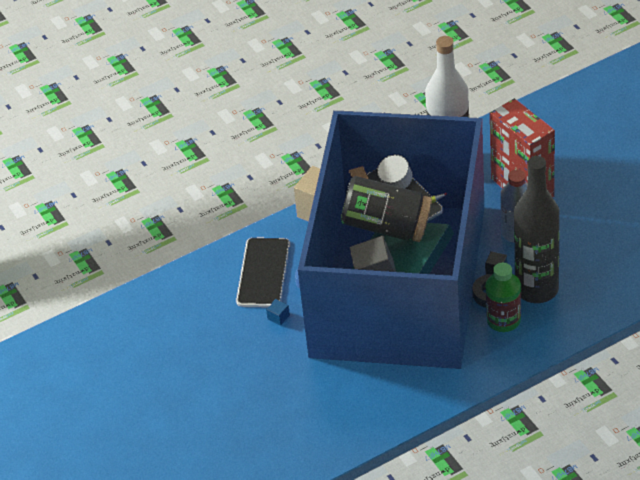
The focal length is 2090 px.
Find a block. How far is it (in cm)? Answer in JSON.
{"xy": [278, 312], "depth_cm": 358.6}
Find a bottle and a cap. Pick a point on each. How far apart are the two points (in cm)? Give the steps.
Bottle: pixel (537, 237), depth ≈ 347.5 cm
Cap: pixel (395, 172), depth ≈ 360.2 cm
Difference in the image plane ≈ 25.7 cm
Depth difference = 360.2 − 347.5 = 12.7 cm
Distance = √(difference in the image plane² + depth difference²) = √(25.7² + 12.7²) = 28.7 cm
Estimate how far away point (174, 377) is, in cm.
354.0
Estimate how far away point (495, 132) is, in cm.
370.8
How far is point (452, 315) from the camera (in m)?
3.410
